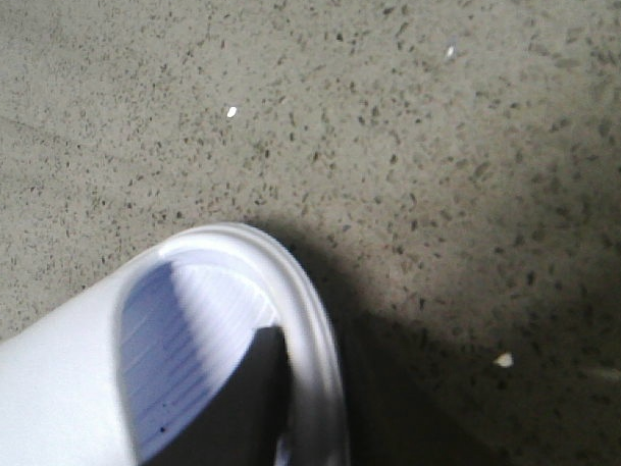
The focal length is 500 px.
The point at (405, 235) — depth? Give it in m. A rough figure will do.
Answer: The depth is 0.13 m.
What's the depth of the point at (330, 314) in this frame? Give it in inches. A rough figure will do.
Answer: 5 in.
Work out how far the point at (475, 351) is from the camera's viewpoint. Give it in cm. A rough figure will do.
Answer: Close to 11 cm.
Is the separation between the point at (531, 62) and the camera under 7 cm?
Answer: no
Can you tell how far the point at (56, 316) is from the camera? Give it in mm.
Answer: 137 mm.
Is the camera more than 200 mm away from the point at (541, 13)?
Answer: no
